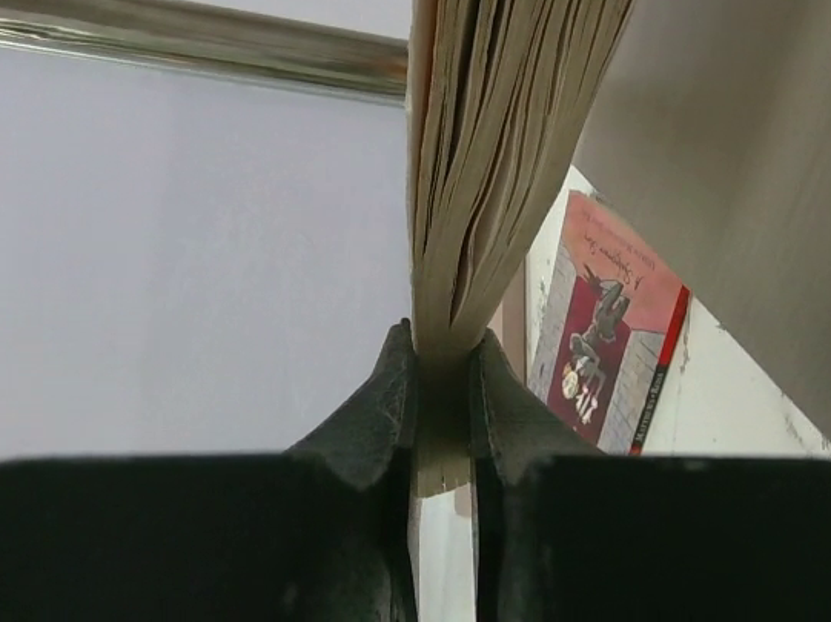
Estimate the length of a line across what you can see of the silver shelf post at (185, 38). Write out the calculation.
Real span: about 2.4 cm
Edge pixels: (180, 66), (192, 2)
Apparent span = sqrt((192 - 180)^2 + (66 - 2)^2) = 65 px
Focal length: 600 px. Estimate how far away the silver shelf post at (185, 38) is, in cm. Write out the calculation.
Depth = focal length * real span / apparent span = 600 * 2.4 / 65 = 22.2 cm
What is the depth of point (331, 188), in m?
0.855
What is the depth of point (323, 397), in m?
0.861
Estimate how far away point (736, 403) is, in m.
0.227
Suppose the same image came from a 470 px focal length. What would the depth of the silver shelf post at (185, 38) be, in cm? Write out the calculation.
Depth = focal length * real span / apparent span = 470 * 2.4 / 65 = 17.4 cm
